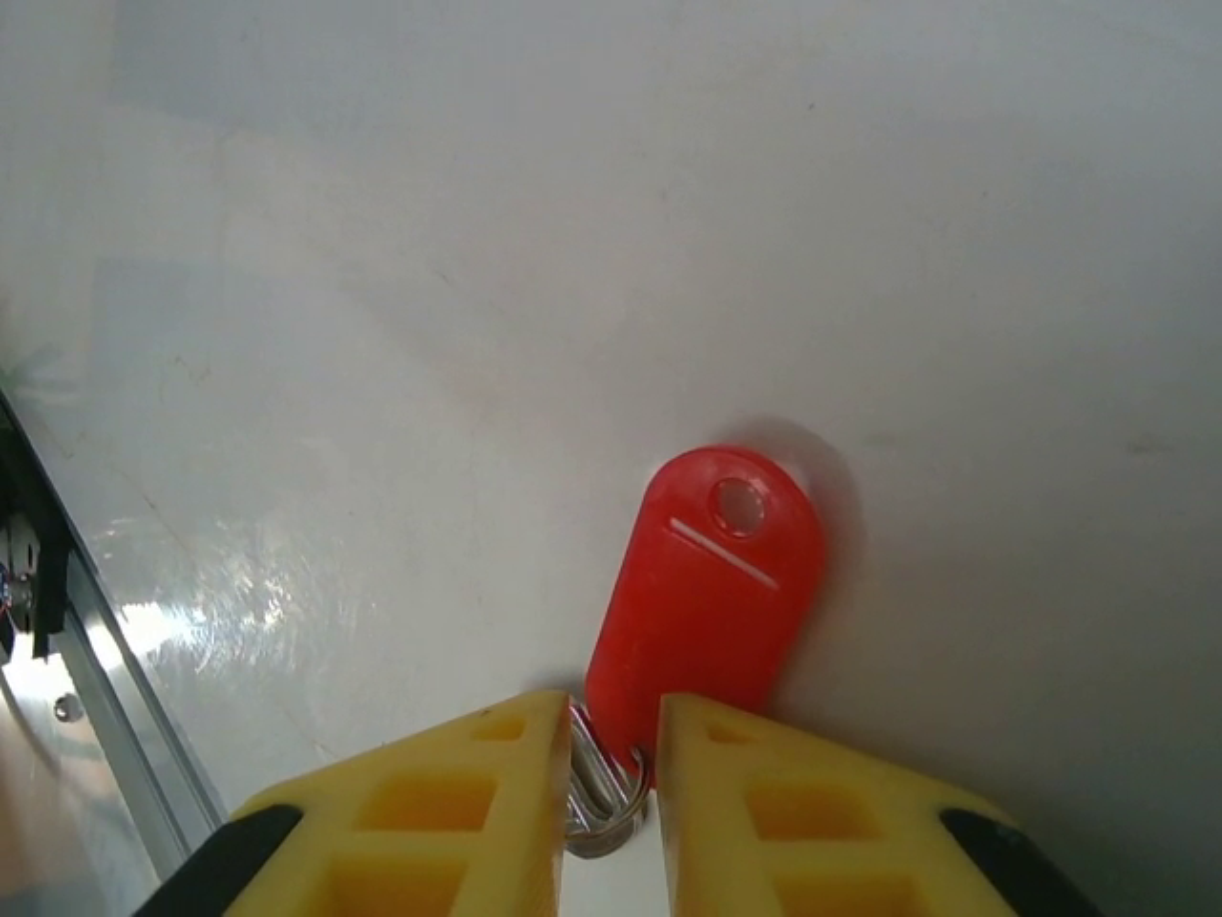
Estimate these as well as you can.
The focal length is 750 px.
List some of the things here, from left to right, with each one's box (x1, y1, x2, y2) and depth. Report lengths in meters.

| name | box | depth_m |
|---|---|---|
| metal key ring | [565, 701, 653, 858] | 0.104 |
| red plastic key tag | [586, 447, 827, 764] | 0.084 |

